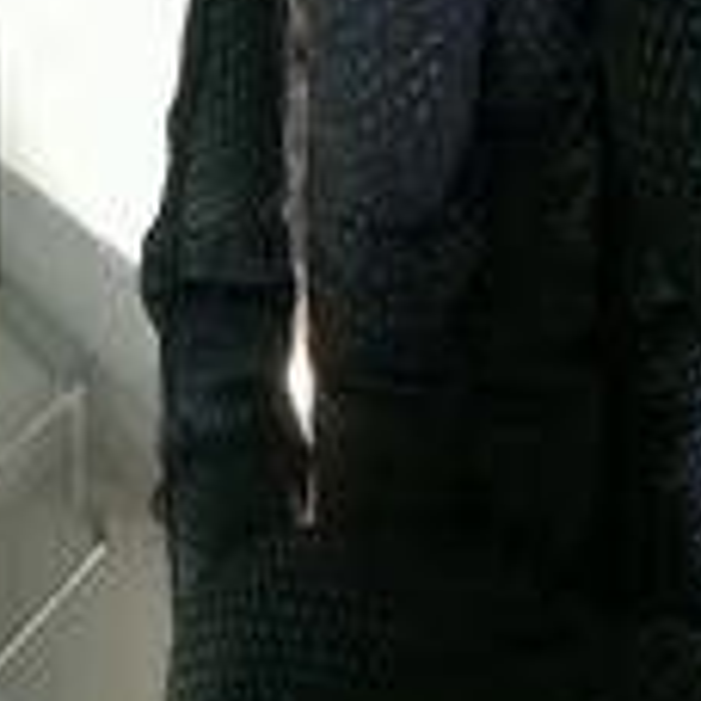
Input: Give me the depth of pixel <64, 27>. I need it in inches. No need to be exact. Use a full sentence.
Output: Measured from the camera, pixel <64, 27> is 127 in away.
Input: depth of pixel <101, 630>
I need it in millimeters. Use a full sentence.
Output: The z-distance from the camera to pixel <101, 630> is 3142 mm.
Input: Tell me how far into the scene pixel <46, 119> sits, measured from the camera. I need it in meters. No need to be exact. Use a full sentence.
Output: Looking through the camera, pixel <46, 119> is about 3.40 m away.
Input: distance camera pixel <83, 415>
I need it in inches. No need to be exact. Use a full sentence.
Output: In this image, the depth of pixel <83, 415> is roughly 137 in.
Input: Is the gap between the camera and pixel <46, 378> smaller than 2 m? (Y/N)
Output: N
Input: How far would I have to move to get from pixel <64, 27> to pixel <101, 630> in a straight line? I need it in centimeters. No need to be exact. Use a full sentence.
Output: A straight line from pixel <64, 27> to pixel <101, 630> would be 153 cm long.
